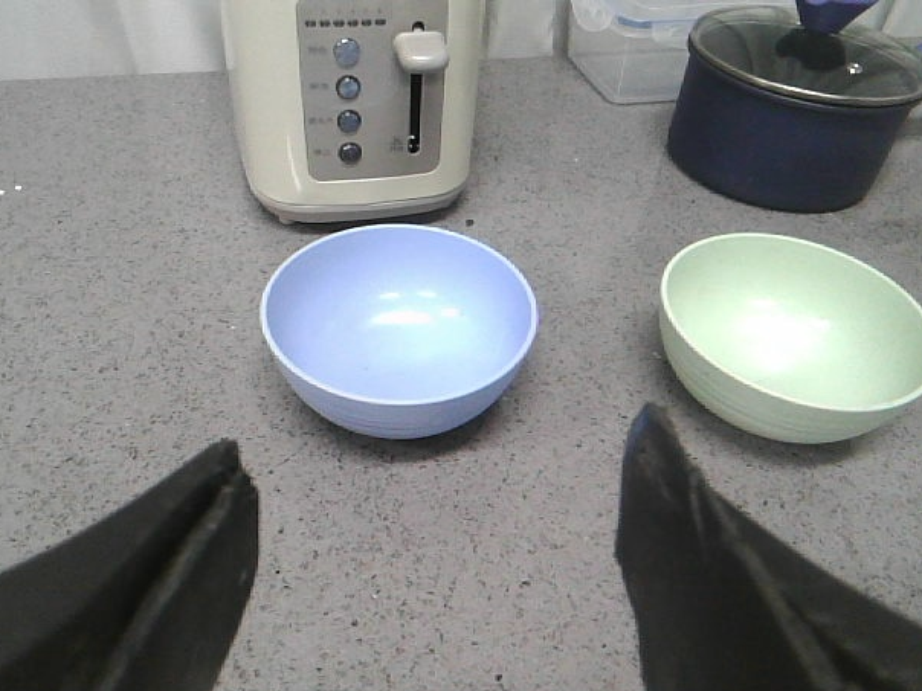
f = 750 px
the green bowl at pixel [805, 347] left-right offset from the jaws:
0.202 m right.
depth reading for the green bowl:
0.427 m.
